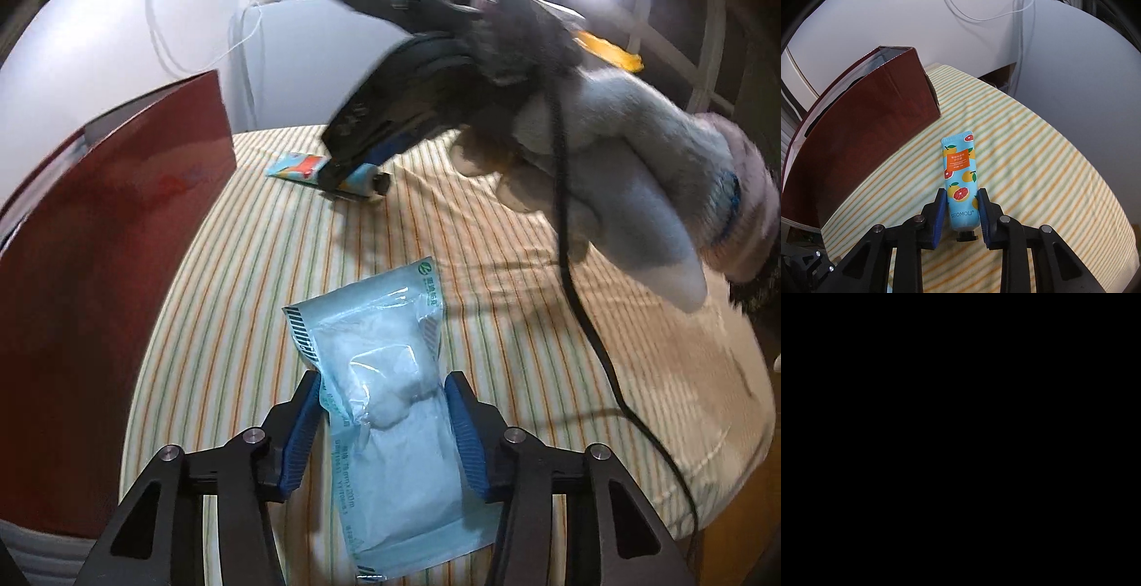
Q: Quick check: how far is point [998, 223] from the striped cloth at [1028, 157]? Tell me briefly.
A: Just about 8.3 centimetres.
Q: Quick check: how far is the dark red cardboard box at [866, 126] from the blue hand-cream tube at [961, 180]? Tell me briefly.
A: Just about 10.2 centimetres.
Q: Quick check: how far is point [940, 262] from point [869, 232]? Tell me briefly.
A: Just about 7.6 centimetres.
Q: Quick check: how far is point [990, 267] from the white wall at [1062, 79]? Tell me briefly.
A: Just about 53.2 centimetres.
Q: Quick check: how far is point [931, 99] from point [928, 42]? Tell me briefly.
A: Just about 21.2 centimetres.
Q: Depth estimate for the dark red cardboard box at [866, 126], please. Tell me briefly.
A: Looks like 10.7 centimetres.
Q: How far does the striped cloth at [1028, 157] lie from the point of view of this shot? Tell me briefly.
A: 13.2 centimetres.
